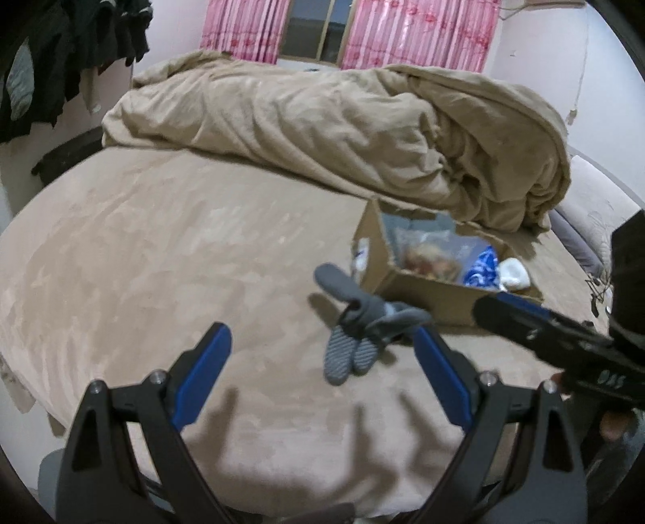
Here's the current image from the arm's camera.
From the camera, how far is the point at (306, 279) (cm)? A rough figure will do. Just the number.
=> 25
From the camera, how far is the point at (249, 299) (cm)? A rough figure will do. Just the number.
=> 22
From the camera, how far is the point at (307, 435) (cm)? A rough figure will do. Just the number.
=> 15
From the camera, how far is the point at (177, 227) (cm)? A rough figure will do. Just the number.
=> 27
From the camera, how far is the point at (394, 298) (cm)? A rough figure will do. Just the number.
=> 21
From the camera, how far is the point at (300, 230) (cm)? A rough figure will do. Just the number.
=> 32
